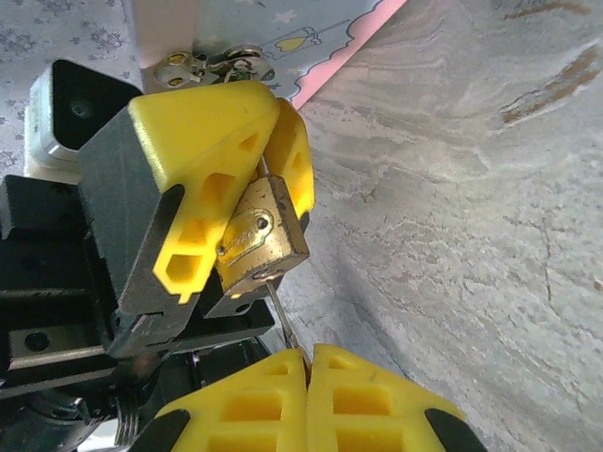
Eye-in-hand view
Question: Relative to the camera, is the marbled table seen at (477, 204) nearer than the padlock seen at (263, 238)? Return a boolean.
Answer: false

